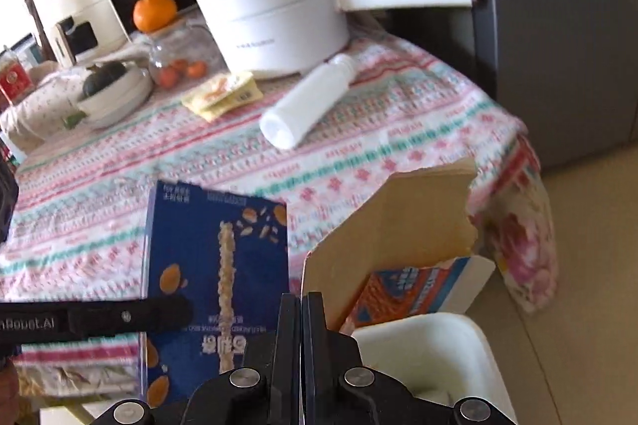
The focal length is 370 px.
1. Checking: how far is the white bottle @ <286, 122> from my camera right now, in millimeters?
roughly 397 millimeters
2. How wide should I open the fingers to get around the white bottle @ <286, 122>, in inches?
roughly 2 inches
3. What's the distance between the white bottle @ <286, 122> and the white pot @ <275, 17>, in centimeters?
roughly 19 centimeters
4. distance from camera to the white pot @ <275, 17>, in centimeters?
roughly 48 centimeters
